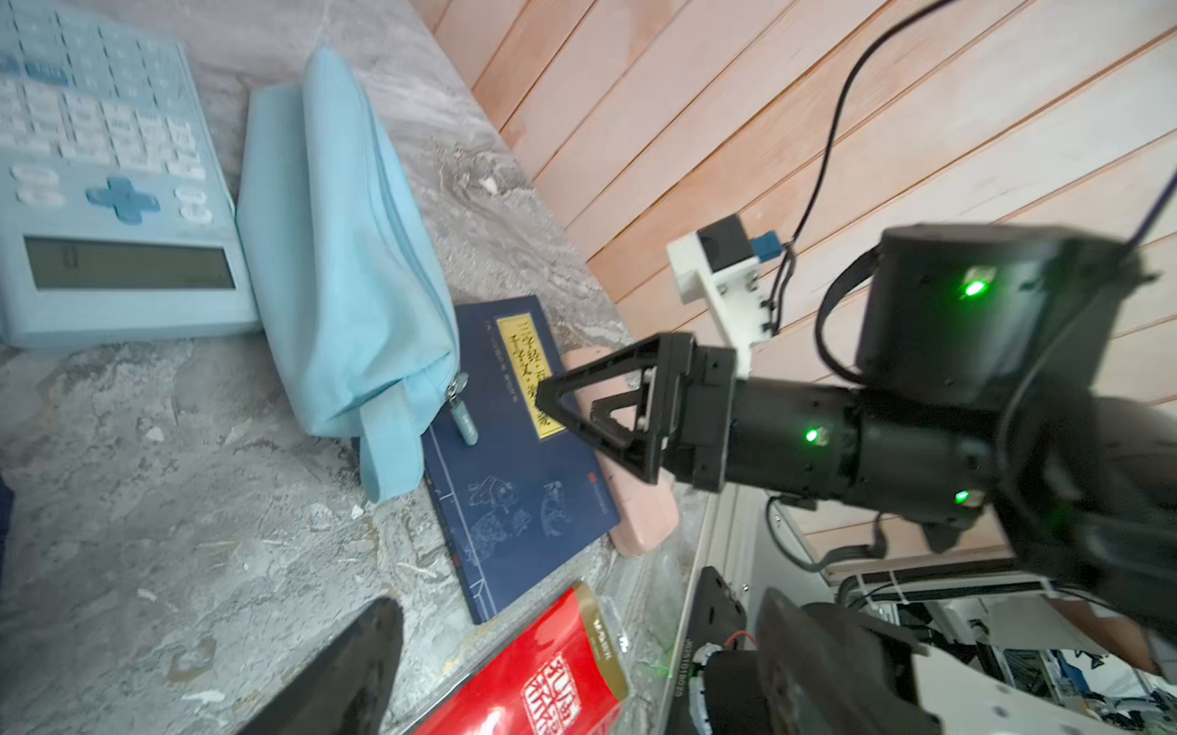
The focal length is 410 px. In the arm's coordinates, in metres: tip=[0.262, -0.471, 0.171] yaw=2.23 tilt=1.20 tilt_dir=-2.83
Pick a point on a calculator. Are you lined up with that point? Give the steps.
Calculator: pixel (108, 190)
Where the gripper would land if lowered straight down: (345, 650)
Offset right in the picture: about -0.152 m
Offset up in the picture: about 0.153 m
Picture right, in the arm's axes = (cos(yaw), sin(yaw)) = (cos(2.23), sin(2.23)) = (-0.612, 0.790)
Picture up, in the arm's axes = (-sin(yaw), cos(yaw)) = (-0.790, -0.612)
Move = offset right * picture right + offset up * picture up = -0.152 * (-0.612, 0.790) + 0.153 * (-0.790, -0.612) = (-0.028, -0.214) m
Target = tip + move = (0.262, -0.471) + (-0.028, -0.214) = (0.234, -0.685) m
Length of the move = sqrt((-0.028)^2 + (-0.214)^2) = 0.216 m
Lined up (within 0.02 m)? 0.216 >= 0.02, so no
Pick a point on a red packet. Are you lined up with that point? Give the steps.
Red packet: pixel (547, 680)
Where the gripper would land if lowered straight down: (345, 650)
Offset right in the picture: about 0.115 m
Offset up in the picture: about -0.011 m
Picture right, in the arm's axes = (cos(yaw), sin(yaw)) = (cos(2.23), sin(2.23)) = (-0.612, 0.790)
Picture up, in the arm's axes = (-sin(yaw), cos(yaw)) = (-0.790, -0.612)
Move = offset right * picture right + offset up * picture up = 0.115 * (-0.612, 0.790) + (-0.011) * (-0.790, -0.612) = (-0.062, 0.098) m
Target = tip + move = (0.262, -0.471) + (-0.062, 0.098) = (0.200, -0.373) m
Length of the move = sqrt((-0.062)^2 + 0.098^2) = 0.116 m
Lined up (within 0.02 m)? 0.116 >= 0.02, so no
